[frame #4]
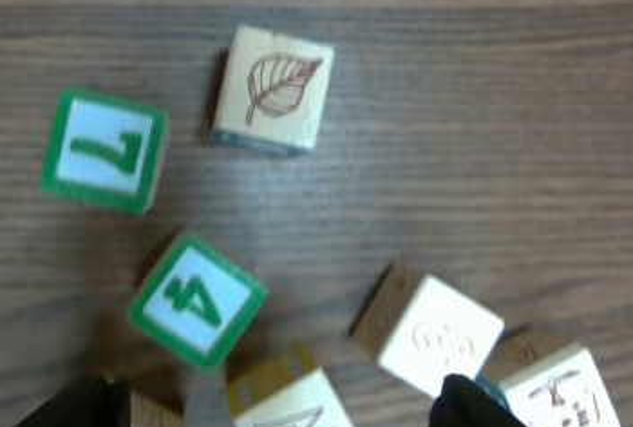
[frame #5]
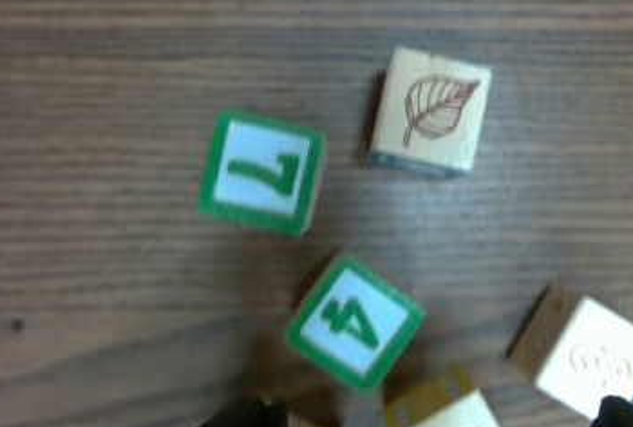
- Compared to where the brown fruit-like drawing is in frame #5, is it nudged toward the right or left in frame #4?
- Left
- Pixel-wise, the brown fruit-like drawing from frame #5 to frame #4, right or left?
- Left
